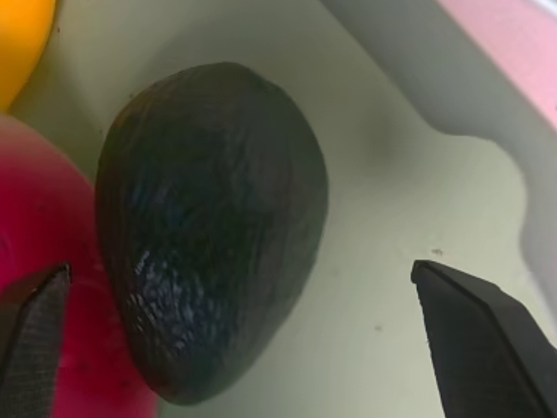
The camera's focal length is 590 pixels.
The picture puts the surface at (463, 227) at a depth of 7 inches.
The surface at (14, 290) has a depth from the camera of 4 inches.
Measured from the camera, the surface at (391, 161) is 7 inches away.
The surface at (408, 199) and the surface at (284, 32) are 2 inches apart.
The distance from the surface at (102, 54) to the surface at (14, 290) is 4 inches.
